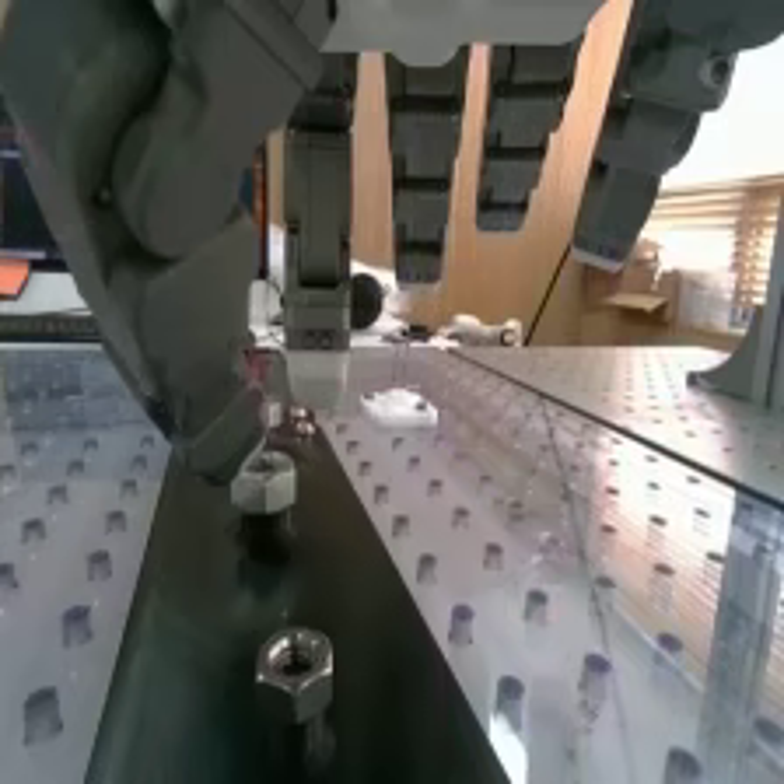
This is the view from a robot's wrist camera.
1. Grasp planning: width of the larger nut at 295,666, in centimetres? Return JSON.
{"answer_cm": 1.2}
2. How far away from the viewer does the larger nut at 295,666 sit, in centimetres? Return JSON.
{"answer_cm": 8.6}
